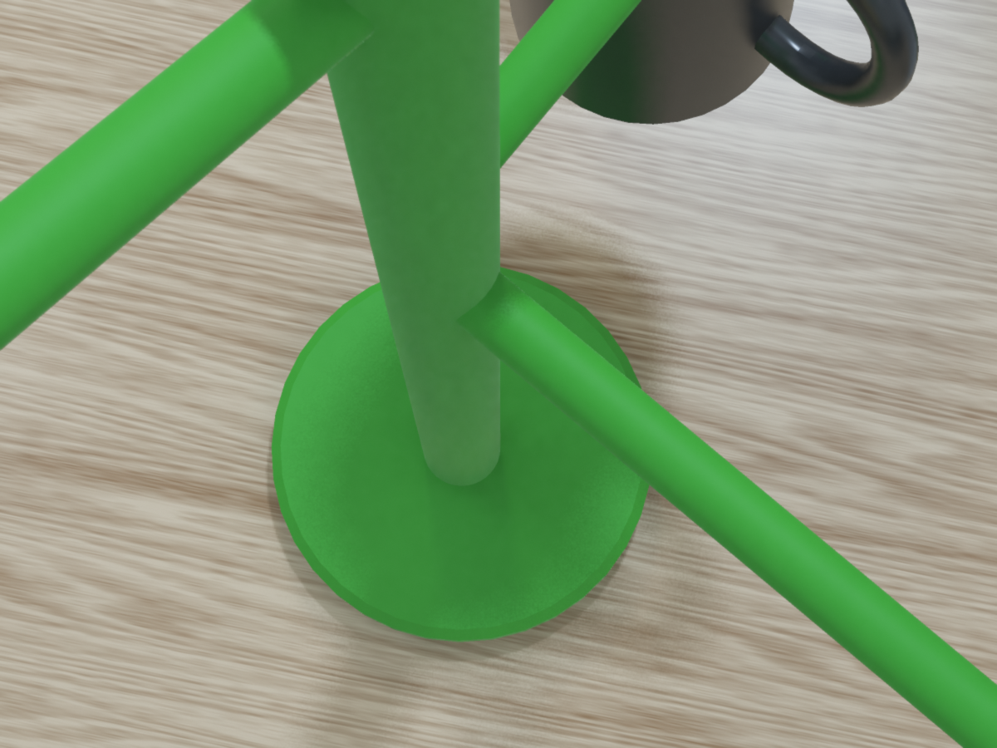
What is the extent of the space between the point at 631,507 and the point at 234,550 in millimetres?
119

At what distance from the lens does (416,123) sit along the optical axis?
27.5 cm

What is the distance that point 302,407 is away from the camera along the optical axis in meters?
0.645

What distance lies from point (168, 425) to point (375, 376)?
0.066m

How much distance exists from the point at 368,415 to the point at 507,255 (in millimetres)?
68

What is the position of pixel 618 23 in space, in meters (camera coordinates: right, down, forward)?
(0.020, -0.057, 0.354)

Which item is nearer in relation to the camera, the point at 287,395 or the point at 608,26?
the point at 608,26

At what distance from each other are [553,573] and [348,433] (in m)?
0.073

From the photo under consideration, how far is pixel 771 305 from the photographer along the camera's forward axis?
66.5 cm

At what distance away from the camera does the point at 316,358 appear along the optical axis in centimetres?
64.8

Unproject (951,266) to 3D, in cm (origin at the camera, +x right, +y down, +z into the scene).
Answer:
(13.9, -3.3, 66.7)

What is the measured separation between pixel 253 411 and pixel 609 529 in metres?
0.114

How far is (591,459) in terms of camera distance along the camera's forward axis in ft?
2.107

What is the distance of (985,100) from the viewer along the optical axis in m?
0.676

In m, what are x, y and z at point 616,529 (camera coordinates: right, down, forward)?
(0.035, 0.045, 0.639)

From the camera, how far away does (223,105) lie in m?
0.224

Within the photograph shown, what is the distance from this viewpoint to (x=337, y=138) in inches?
26.53

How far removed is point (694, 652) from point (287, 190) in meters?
0.187

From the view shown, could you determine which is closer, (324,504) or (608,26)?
(608,26)

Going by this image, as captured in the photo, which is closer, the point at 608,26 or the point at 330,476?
the point at 608,26

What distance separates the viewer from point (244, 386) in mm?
660
